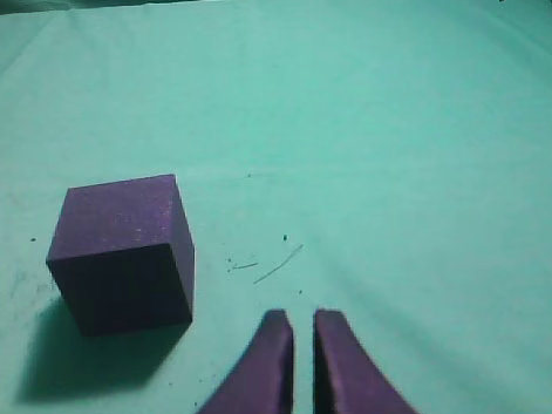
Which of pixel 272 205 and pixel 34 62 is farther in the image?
pixel 34 62

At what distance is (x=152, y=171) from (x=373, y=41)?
9.62 inches

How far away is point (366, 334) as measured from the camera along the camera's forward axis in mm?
279

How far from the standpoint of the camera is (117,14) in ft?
2.057

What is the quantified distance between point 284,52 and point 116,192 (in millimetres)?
274

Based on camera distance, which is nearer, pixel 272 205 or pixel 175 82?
pixel 272 205

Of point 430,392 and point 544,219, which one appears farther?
point 544,219

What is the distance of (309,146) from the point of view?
0.403 m

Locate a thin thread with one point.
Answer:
[278, 264]

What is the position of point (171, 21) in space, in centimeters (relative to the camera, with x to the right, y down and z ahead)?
(-10.8, -19.3, 59.8)

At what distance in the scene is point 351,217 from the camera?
0.342 metres

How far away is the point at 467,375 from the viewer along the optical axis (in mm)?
256

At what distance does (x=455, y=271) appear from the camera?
0.990 ft

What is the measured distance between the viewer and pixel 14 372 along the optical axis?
28.5 centimetres

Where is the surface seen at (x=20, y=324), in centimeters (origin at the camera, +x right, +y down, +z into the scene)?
(-13.1, 6.0, 30.7)

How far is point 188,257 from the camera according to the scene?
12.28 inches

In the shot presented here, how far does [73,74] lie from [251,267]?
0.307 m

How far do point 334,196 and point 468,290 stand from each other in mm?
103
